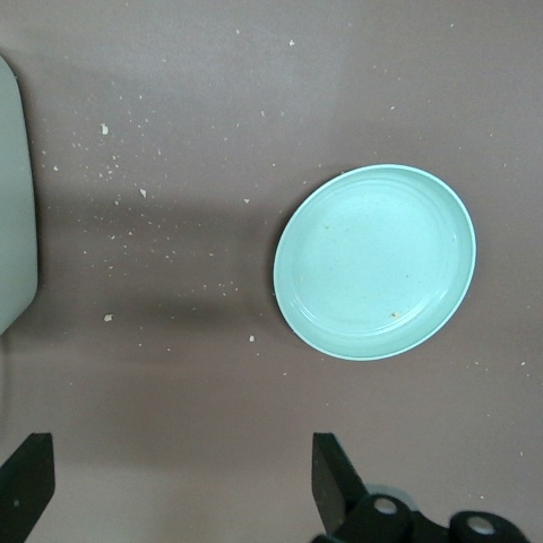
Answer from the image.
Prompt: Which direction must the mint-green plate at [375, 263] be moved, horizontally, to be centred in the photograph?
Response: left

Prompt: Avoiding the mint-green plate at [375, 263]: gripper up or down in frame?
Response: down

